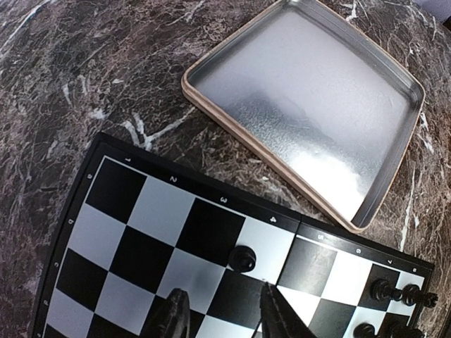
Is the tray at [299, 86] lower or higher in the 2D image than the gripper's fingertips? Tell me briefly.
In the 2D image, the tray at [299, 86] appears higher than the gripper's fingertips.
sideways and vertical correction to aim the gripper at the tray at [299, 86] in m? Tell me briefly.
Approximately 0.060m to the right and 0.075m up.
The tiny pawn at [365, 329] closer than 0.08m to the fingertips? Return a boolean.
False
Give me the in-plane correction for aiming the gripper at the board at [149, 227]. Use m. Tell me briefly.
Translate 0.043m to the left and 0.002m up.
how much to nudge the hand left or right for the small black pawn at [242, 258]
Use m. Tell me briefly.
From here, 0.010m to the right.
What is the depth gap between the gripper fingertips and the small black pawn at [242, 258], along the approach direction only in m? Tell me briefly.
0.037m along the approach axis.
